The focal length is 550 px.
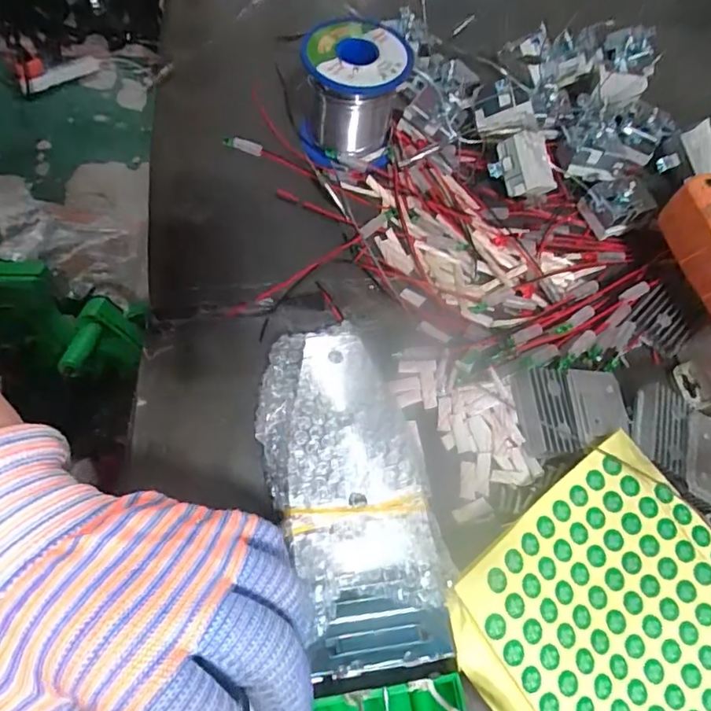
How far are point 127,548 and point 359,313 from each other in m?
0.177

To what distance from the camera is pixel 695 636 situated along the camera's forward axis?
24.1cm

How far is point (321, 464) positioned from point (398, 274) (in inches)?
5.21

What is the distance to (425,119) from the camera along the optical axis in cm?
36.7

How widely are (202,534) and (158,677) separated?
0.048m

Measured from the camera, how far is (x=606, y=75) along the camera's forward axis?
0.398 meters

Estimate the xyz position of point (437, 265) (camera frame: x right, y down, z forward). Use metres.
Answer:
(0.050, -0.054, 0.332)

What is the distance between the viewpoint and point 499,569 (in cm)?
22.7

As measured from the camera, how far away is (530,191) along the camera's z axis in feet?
1.158

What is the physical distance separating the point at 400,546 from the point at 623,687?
110 mm

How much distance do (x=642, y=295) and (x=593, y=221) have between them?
0.066m

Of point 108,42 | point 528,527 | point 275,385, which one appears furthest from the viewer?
point 108,42

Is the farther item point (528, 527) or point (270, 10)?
point (270, 10)

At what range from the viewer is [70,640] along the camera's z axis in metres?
0.154

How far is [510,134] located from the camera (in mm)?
347

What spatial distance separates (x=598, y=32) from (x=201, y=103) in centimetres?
30.3

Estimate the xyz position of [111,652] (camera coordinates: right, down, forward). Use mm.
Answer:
(-67, 81, 150)

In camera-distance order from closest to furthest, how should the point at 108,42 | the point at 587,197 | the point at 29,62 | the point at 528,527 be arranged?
the point at 528,527
the point at 587,197
the point at 29,62
the point at 108,42

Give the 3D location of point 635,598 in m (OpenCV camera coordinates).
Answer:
(0.123, 0.107, 0.243)

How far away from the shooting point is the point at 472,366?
297 millimetres

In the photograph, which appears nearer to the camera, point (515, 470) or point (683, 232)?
point (515, 470)

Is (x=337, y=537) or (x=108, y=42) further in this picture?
(x=108, y=42)

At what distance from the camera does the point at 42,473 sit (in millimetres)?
199
